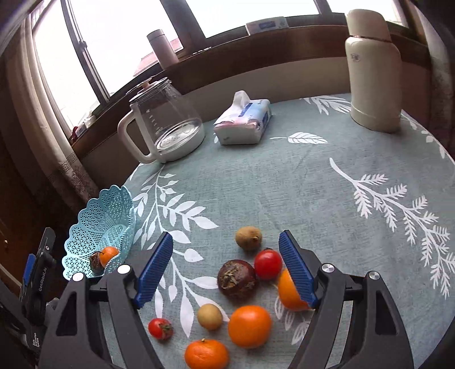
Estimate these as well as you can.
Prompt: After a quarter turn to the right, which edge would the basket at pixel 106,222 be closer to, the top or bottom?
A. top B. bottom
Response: A. top

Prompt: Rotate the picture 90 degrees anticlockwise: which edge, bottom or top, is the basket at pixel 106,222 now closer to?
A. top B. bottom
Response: B. bottom

